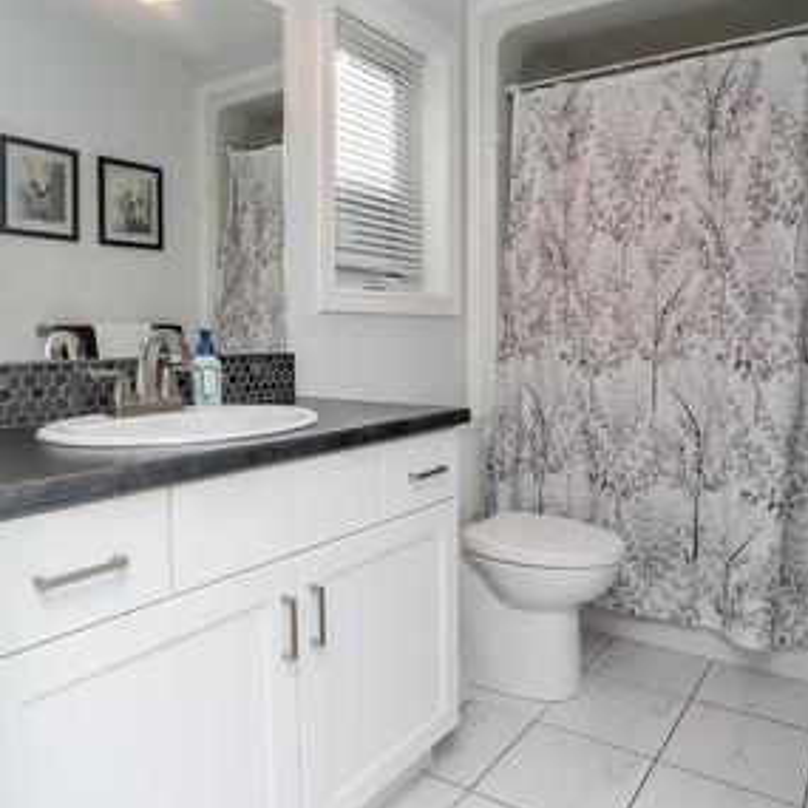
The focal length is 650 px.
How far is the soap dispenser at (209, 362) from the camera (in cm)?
143.5
